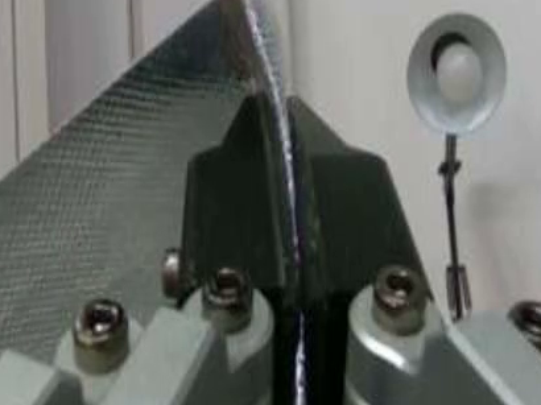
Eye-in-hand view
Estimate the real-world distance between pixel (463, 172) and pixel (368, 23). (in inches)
Around 12.9 inches, point to point.
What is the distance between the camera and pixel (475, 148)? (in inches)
Around 46.0 inches.
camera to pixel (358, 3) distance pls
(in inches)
54.7 inches or so.
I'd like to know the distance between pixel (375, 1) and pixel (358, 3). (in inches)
Roughly 2.1 inches in a straight line.
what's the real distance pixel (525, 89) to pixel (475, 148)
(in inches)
Approximately 5.1 inches.
